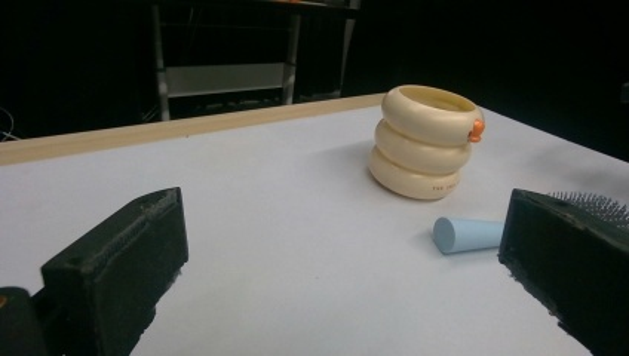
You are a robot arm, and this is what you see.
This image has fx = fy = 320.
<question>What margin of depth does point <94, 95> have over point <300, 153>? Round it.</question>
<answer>~87 cm</answer>
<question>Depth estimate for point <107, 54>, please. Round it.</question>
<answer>~119 cm</answer>
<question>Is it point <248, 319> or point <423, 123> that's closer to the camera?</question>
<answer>point <248, 319></answer>
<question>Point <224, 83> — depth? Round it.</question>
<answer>~176 cm</answer>
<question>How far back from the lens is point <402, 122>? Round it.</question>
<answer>~31 cm</answer>
